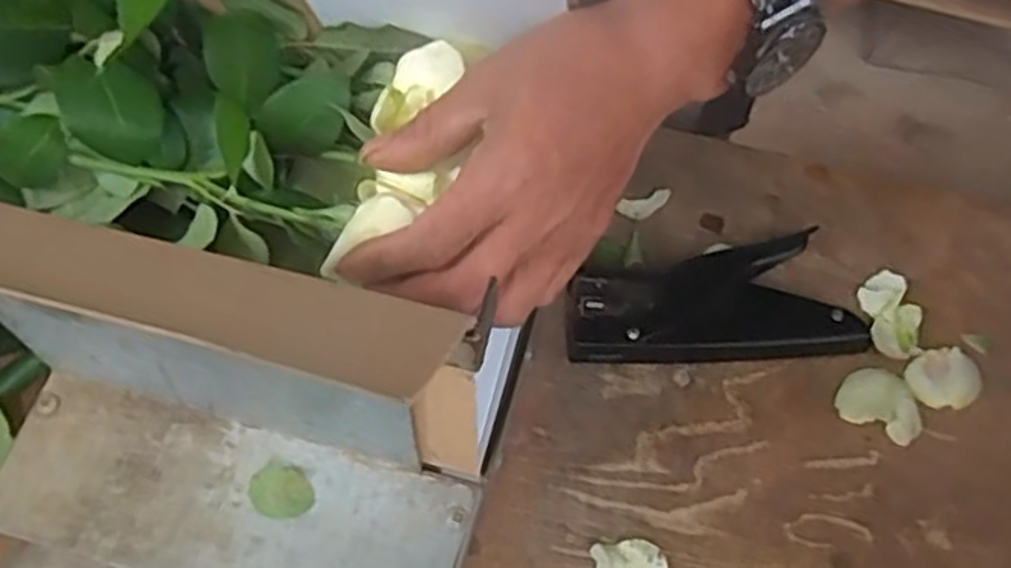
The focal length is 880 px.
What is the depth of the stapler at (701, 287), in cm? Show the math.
Edge pixels: (566, 345), (865, 322)
Real size ≈ 16.3 cm
Size in the image = √((865 - 566)² + (345 - 322)²) = 300 px
Distance from the camera = focal length × real size / size in the image = 880 × 16.3 / 300 = 47.8 cm
